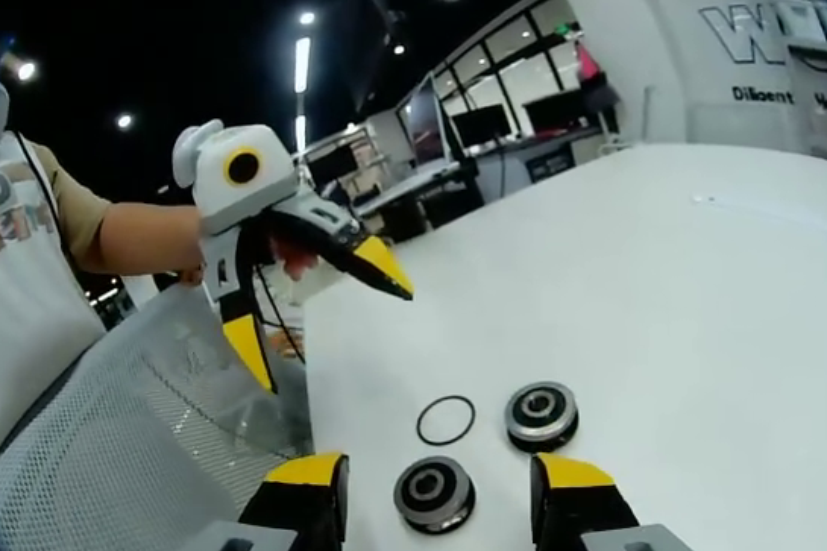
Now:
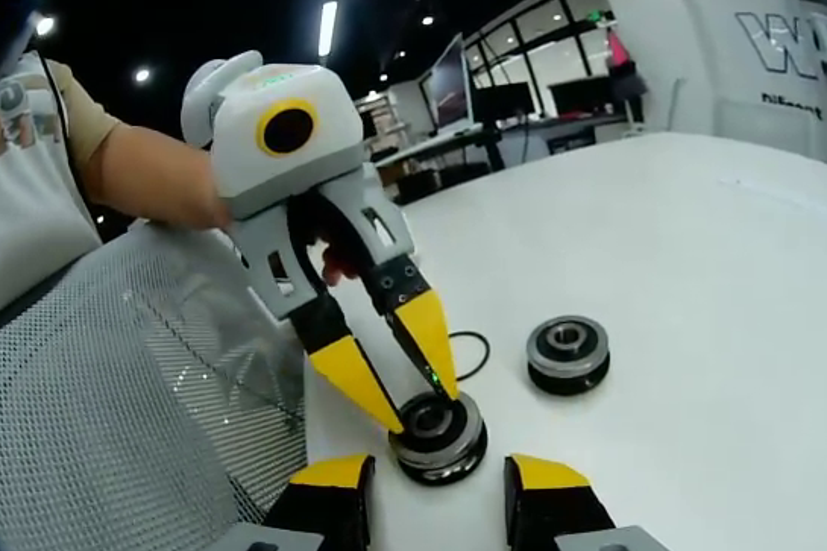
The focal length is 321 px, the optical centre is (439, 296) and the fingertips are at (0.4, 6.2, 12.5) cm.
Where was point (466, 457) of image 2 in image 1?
[460, 510]
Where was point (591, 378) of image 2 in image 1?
[564, 435]
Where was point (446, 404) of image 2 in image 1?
[438, 470]
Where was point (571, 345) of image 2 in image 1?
[542, 412]
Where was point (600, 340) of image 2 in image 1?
[567, 404]
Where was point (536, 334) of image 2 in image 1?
[513, 402]
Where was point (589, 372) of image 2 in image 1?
[561, 432]
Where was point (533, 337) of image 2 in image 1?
[510, 405]
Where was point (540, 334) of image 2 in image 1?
[516, 403]
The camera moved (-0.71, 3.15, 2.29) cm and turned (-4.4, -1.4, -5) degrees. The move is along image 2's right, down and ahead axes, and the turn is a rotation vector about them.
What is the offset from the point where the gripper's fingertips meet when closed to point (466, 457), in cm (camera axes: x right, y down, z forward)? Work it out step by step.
In image 1: (460, 510)
Lens distortion: too large to triangulate
Depth ≈ 11.8 cm
Right of the camera ≈ 1.1 cm
Down from the camera ≈ 6.5 cm
From the fingertips = (right, down, depth) − fingertips = (1.1, 6.5, 11.8) − (0.4, 6.2, 12.5) = (0.7, 0.3, -0.7) cm
Would the fingertips close on that exact spot? yes
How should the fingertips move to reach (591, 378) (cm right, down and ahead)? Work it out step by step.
In image 1: (564, 435)
Lens distortion: too large to triangulate
Depth ≈ 13.3 cm
Right of the camera ≈ 7.0 cm
Down from the camera ≈ 3.8 cm
From the fingertips = (right, down, depth) − fingertips = (7.0, 3.8, 13.3) − (0.4, 6.2, 12.5) = (6.6, -2.4, 0.8) cm
Would the fingertips close on that exact spot? no
